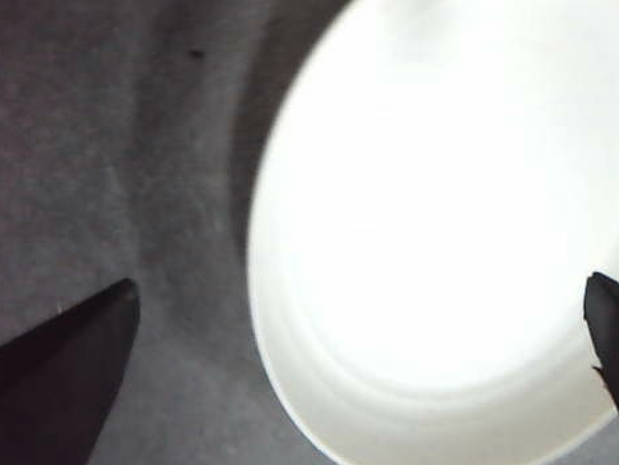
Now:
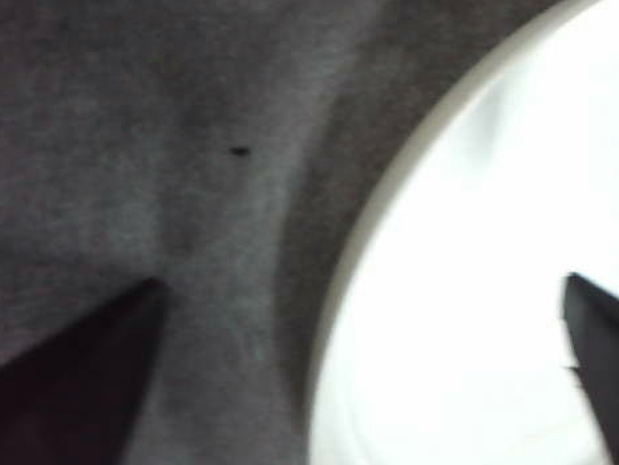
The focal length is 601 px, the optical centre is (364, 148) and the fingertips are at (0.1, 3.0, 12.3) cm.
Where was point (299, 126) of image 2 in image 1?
[242, 38]
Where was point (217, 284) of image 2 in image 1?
[181, 160]
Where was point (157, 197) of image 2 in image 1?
[133, 84]
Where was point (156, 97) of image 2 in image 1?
[130, 5]
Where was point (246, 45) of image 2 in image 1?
out of view
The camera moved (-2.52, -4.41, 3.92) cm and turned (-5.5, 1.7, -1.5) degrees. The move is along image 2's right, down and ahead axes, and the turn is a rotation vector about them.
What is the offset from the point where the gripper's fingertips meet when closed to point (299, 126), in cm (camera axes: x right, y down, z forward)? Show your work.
Match in image 1: (242, 38)
Lens distortion: small
With the camera's turn undone = (242, 38) rotated by (5.5, -1.7, 1.5) degrees = (224, -27)
Parallax in y = -27 − 126 = -153 px
Pixels from centre = -27 − 148 = -175 px
Depth = (focal length × move down − pixels from centre × move ahead) ÷ parallax = (601 × (-4.41) − (-175) × 3.92) ÷ (-153) = (-2650.41 − (-686)) ÷ (-153) = -1964.41 ÷ (-153) = 12.8 cm
Right of the camera = (x − centre x) × depth ÷ focal length = (299 − 364) × 12.8 ÷ 601 = -1.4 cm
Down from the camera = (y − centre y) × depth ÷ focal length = (126 − 148) × 12.8 ÷ 601 = -0.5 cm
Offset = (right, down, depth) − fingertips = (-1.4, -0.5, 12.8) − (0.1, 3.0, 12.3) = (-1.5, -3.5, 0.5) cm
Would the fingertips close on that exact spot? no
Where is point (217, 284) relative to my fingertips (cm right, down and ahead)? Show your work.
Match in image 1: (181, 160)
Lens distortion: small
With the camera's turn undone = (181, 160) rotated by (5.5, -1.7, 1.5) degrees = (161, 97)
Parallax in y = 97 − 284 = -187 px
Pixels from centre = 97 − 148 = -51 px
Depth = (focal length × move down − pixels from centre × move ahead) ÷ parallax = (601 × (-4.41) − (-51) × 3.92) ÷ (-187) = (-2650.41 − (-199.92)) ÷ (-187) = -2450.49 ÷ (-187) = 13.1 cm
Right of the camera = (x − centre x) × depth ÷ focal length = (217 − 364) × 13.1 ÷ 601 = -3.2 cm
Down from the camera = (y − centre y) × depth ÷ focal length = (284 − 148) × 13.1 ÷ 601 = 3.0 cm
Offset = (right, down, depth) − fingertips = (-3.2, 3.0, 13.1) − (0.1, 3.0, 12.3) = (-3.3, 0.0, 0.8) cm
Would the fingertips close on that exact spot? maybe
